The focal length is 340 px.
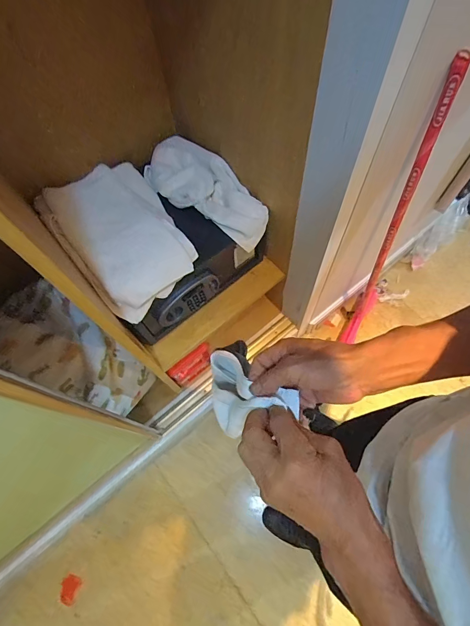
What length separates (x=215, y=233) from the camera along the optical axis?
899 millimetres

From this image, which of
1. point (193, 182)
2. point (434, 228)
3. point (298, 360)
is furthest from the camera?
point (434, 228)

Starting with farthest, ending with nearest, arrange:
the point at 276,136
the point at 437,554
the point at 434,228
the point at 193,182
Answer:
the point at 434,228 > the point at 193,182 > the point at 276,136 > the point at 437,554

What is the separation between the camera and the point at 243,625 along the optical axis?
94.6 centimetres

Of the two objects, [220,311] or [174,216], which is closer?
[174,216]

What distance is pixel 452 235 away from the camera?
1.351 m

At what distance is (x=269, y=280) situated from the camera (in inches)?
40.59

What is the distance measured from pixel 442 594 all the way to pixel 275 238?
32.39 inches

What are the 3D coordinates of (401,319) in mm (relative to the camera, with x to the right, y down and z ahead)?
(663, 26, 1362)

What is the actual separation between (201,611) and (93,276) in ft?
3.205

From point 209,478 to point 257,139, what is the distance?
996 mm

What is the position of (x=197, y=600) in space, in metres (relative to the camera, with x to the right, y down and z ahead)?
(-0.109, 0.824, 0.976)

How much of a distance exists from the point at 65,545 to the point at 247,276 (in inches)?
38.77

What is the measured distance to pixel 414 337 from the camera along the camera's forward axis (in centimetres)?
32.1

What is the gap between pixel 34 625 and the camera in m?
0.968

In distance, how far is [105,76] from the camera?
2.454ft

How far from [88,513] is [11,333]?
620 millimetres

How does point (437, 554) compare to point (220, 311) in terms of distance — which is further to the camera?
point (220, 311)

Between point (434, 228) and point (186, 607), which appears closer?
point (186, 607)

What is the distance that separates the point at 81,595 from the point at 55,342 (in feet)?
2.532

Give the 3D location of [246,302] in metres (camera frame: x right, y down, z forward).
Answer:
(0.036, -0.032, 1.031)

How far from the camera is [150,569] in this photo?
40.03 inches

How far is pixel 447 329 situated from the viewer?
317 mm
